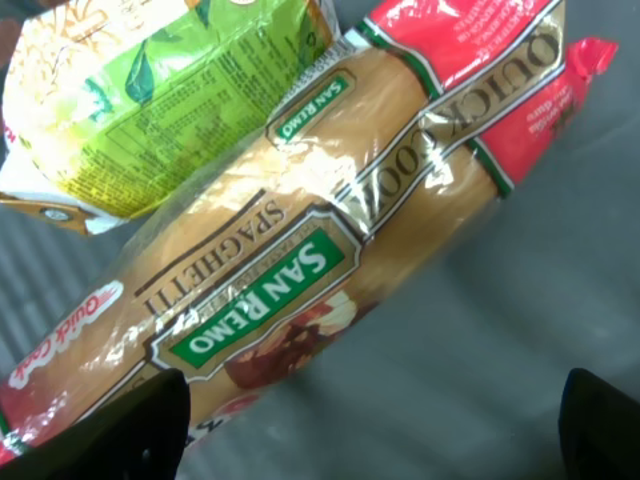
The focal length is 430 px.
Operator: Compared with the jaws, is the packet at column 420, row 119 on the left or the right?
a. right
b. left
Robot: a. right
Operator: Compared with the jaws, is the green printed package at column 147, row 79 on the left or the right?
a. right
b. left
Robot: b. left
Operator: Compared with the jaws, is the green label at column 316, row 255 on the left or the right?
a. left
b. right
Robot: a. left
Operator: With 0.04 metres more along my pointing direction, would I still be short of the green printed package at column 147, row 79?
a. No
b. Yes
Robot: b. Yes
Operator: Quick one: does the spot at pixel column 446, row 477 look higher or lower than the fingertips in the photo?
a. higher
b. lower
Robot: b. lower
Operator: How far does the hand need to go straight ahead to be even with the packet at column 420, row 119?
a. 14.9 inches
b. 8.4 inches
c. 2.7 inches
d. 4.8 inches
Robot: c. 2.7 inches
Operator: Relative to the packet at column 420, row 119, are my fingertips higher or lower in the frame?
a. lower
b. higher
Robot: a. lower
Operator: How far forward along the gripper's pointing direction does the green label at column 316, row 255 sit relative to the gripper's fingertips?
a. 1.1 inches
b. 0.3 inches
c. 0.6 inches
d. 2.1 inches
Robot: d. 2.1 inches
